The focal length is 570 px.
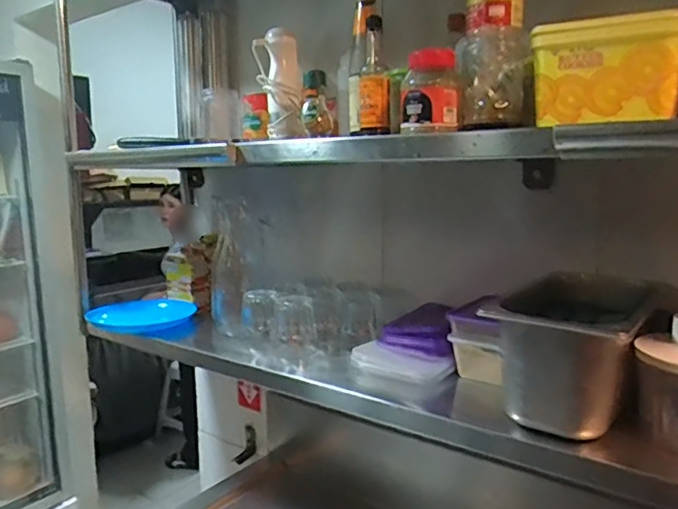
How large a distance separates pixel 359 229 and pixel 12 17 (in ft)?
5.174

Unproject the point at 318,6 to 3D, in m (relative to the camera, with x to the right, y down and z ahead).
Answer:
(-0.043, -0.518, 1.179)

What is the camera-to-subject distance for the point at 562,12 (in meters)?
0.855

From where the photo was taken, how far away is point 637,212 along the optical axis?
852mm

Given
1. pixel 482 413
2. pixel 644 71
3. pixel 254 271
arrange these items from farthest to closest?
pixel 254 271
pixel 482 413
pixel 644 71

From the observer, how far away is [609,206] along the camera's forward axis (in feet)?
2.934

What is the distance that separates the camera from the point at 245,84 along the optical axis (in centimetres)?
129.1

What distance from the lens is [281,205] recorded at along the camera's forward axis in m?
1.258

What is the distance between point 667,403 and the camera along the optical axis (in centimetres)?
63.4

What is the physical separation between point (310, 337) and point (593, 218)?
533 millimetres

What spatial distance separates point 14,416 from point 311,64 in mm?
2002

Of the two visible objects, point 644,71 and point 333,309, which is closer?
point 644,71

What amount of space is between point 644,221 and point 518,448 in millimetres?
420

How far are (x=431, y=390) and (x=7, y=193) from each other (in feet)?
5.559

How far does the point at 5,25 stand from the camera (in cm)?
192.6

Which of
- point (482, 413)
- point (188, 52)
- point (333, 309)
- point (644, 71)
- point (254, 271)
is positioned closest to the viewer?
point (644, 71)

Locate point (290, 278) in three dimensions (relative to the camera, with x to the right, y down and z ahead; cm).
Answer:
(-10.5, 5.3, 122.3)

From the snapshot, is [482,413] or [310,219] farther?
[310,219]

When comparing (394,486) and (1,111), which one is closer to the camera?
(394,486)

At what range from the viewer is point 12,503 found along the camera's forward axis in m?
1.975

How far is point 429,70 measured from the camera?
0.798 metres

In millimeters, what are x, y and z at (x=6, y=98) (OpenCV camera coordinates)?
(-1061, -496, 1803)

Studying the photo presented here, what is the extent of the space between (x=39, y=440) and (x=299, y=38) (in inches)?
67.63
